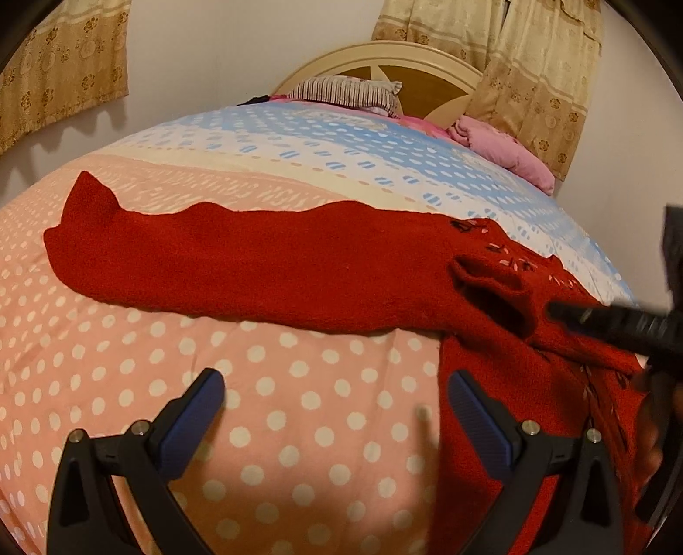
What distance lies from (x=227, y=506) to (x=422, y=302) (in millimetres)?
161

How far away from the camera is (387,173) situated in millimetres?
395

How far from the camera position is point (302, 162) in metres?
0.361

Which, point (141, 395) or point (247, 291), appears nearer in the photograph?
point (141, 395)

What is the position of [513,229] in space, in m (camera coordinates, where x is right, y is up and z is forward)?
(0.288, 0.085, 0.378)

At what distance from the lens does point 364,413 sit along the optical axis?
0.119 meters

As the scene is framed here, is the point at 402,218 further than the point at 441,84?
No

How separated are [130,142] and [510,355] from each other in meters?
0.726

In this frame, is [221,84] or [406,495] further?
[221,84]

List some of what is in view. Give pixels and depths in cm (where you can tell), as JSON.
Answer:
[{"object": "cream headboard", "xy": [406, 68]}, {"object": "pink blanket", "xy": [502, 147], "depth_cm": 100.8}, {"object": "striped pillow", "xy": [345, 90], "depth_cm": 122.0}, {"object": "dotted bedspread", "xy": [271, 424], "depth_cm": 10.5}, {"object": "red knit sweater", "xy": [297, 275], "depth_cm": 17.9}]

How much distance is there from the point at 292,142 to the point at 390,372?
16.96 inches

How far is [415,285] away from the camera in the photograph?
18.6 cm

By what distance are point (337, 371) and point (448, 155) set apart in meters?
0.781

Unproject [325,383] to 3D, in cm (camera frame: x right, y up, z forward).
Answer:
(-0.8, -5.4, 12.8)

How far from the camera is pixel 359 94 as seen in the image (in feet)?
4.007

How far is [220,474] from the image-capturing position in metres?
0.081

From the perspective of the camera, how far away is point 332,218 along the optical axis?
0.239m

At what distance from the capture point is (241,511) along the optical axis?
0.071 m
